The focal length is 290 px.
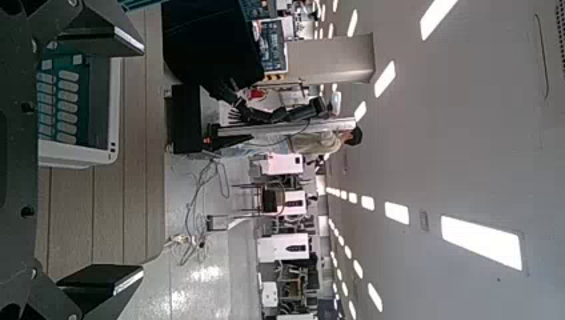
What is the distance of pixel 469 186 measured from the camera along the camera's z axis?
272.4cm

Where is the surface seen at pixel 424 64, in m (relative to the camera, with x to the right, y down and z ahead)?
(1.674, -1.161, 3.411)

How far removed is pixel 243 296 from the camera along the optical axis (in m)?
4.43

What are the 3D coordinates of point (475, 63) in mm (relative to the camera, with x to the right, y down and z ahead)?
(1688, -873, 2521)

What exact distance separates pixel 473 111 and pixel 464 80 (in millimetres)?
329

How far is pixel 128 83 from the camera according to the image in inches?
24.95

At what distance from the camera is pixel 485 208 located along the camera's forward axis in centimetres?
252.2

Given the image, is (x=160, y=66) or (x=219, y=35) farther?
(x=219, y=35)

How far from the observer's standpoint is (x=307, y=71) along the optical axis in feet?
15.33

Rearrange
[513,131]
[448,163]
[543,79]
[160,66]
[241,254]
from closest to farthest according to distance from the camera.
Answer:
[160,66] → [543,79] → [513,131] → [448,163] → [241,254]

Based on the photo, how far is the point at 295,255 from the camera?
5.90 meters

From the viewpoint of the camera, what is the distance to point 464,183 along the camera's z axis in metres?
2.82

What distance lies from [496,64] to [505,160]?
0.77 meters

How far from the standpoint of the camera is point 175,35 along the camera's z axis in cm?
208.1

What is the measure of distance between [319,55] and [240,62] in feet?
8.47

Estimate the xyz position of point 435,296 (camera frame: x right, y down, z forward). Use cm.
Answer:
(188.7, 168.5, 356.6)

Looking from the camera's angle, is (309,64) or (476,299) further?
(309,64)

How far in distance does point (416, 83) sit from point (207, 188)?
9.565 feet

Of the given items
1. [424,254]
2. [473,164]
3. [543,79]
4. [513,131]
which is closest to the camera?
[543,79]

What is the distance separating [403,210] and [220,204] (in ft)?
8.90

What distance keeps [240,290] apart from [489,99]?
3902 mm

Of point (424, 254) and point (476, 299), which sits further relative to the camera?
point (424, 254)

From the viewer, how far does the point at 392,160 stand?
473.1cm
